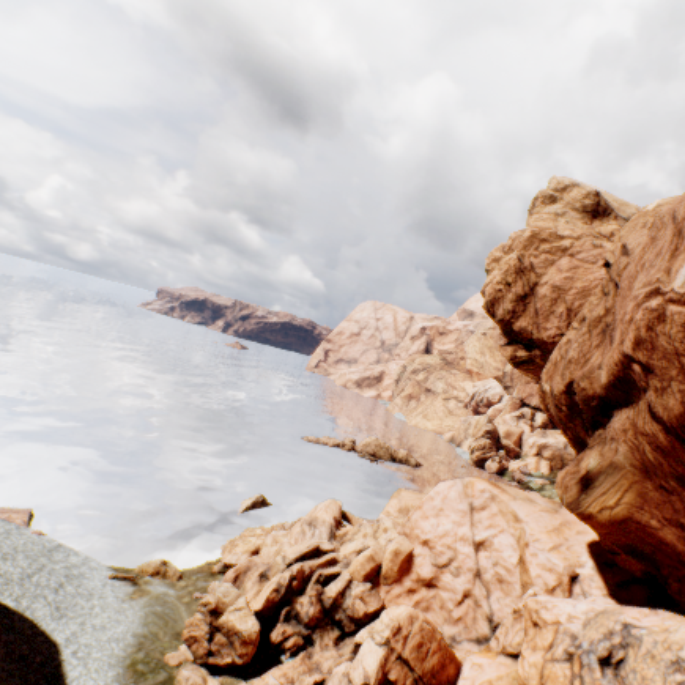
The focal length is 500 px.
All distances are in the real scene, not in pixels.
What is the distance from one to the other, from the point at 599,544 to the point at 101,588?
2433cm

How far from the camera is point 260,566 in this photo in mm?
28043

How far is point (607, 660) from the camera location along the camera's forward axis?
14.7 metres

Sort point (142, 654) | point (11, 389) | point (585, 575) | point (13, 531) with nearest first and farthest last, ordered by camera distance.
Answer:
point (585, 575), point (142, 654), point (13, 531), point (11, 389)

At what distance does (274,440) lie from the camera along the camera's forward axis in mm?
66222

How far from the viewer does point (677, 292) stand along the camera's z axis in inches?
480

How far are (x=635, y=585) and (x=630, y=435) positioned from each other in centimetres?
774

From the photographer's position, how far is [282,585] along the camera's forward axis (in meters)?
24.7

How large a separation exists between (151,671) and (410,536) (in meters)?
12.8

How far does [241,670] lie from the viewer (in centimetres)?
2211

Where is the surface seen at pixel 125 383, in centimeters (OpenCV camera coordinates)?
(-3203, 634, 7752)

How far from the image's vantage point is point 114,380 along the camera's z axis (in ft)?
255

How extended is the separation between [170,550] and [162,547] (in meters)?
0.60

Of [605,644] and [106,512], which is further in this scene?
[106,512]

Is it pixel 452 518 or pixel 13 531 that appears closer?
pixel 452 518

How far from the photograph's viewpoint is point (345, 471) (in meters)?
59.8

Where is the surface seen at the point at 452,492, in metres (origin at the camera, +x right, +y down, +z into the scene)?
(5.72, 7.73, 25.17)

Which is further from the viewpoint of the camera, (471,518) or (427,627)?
(471,518)

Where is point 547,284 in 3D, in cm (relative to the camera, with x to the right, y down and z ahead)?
(2074, -577, 4967)

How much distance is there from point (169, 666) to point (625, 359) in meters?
21.6

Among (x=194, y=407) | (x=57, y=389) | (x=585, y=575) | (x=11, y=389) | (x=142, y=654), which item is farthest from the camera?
(x=194, y=407)

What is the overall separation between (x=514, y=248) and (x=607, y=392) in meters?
45.1

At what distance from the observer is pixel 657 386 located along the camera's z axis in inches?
523
